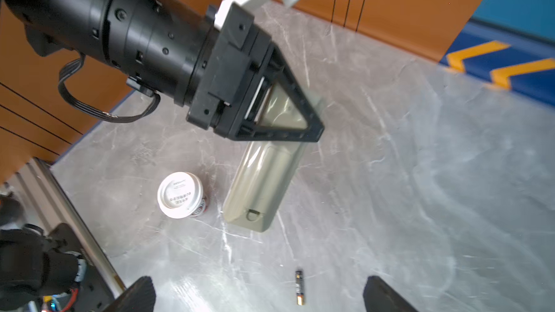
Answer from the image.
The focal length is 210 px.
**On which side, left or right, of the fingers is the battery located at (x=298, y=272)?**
Right, no doubt.

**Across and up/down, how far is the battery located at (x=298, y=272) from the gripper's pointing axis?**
Move the gripper 6.0 cm right and 20.5 cm down.

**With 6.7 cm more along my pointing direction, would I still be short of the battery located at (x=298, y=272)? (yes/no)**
yes

